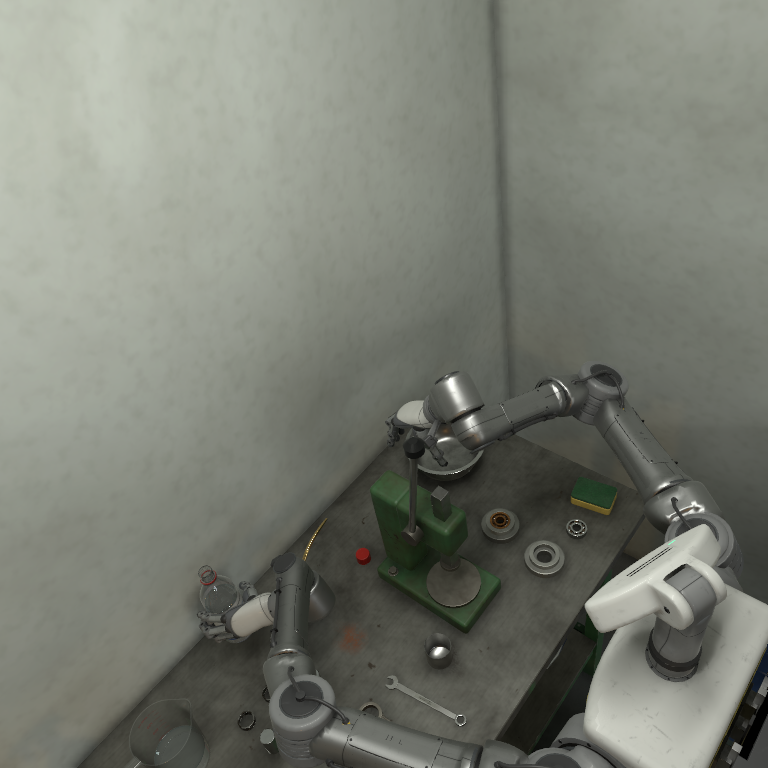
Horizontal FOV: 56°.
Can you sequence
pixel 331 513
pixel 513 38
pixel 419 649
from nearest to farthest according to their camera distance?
pixel 419 649, pixel 513 38, pixel 331 513

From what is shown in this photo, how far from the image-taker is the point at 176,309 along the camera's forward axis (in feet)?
4.121

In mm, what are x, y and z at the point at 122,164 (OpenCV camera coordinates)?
(-387, -325, 1080)

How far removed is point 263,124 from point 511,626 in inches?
44.05

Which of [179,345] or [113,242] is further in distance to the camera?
[179,345]

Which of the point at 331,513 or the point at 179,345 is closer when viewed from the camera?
the point at 179,345

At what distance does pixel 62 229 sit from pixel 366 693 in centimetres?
106.1

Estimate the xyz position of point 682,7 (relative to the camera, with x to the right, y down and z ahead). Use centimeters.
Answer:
(56.6, -71.4, 138.3)

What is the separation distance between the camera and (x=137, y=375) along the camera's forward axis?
124.3 cm

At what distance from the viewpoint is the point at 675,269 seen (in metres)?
1.754

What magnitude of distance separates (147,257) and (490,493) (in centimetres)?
102.4

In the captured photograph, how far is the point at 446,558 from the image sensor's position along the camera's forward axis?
1.513 meters

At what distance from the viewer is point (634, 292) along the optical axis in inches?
73.87

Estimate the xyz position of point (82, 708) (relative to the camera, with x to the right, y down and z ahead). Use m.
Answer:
(-0.595, 0.640, 1.438)

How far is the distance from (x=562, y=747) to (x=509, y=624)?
549 mm

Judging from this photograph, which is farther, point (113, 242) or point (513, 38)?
point (513, 38)

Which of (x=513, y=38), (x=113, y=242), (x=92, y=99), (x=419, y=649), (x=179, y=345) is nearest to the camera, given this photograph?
(x=92, y=99)

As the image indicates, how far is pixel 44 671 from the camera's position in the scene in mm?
1326

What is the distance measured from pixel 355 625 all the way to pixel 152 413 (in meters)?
0.672

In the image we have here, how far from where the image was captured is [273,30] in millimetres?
1200

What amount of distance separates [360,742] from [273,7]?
114.2 centimetres

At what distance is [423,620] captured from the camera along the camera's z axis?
1.597m

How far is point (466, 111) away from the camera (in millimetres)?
1699
